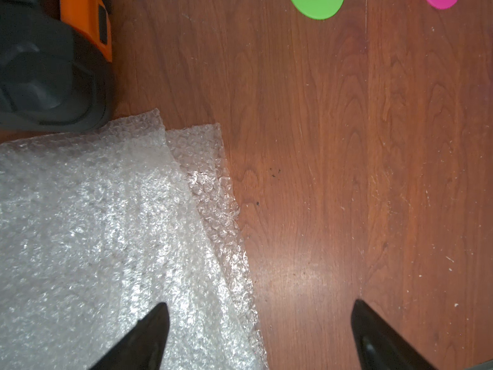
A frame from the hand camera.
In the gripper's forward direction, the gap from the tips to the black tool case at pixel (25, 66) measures 6.8 cm.
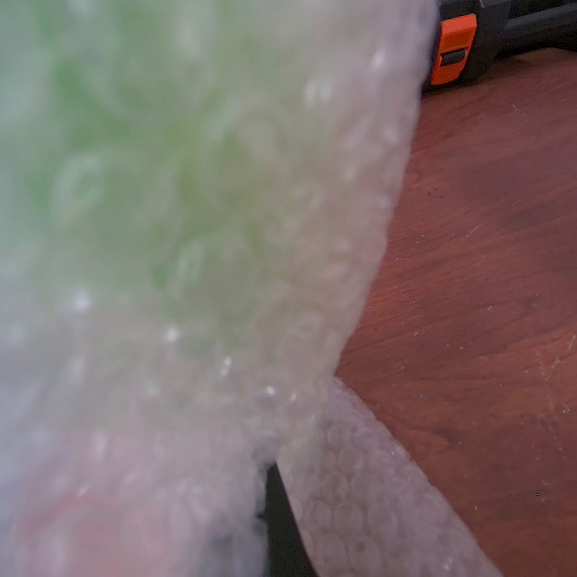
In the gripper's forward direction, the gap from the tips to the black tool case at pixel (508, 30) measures 31.6 cm.
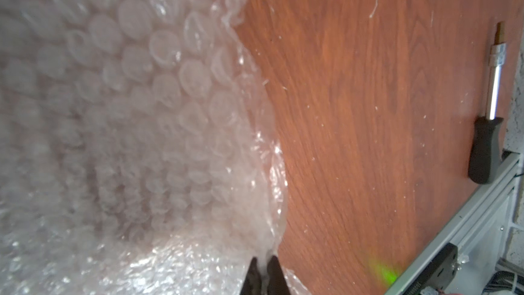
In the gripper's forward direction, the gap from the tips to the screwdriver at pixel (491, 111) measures 17.6 cm.
